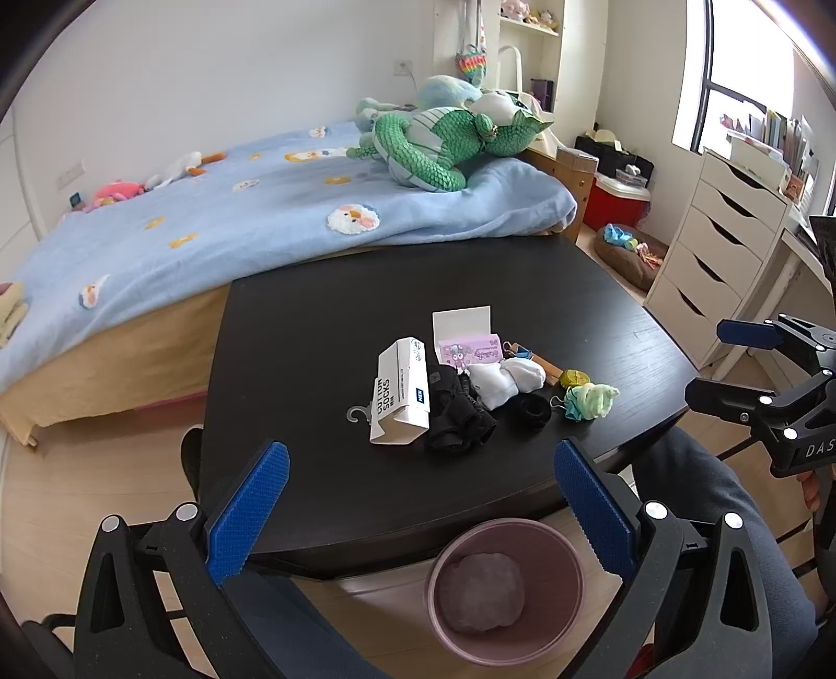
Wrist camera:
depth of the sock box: 9.1 inches
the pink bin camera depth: 17.4 inches
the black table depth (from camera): 14.7 inches
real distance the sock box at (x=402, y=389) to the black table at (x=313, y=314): 7.8 inches
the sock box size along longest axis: 3.5 inches
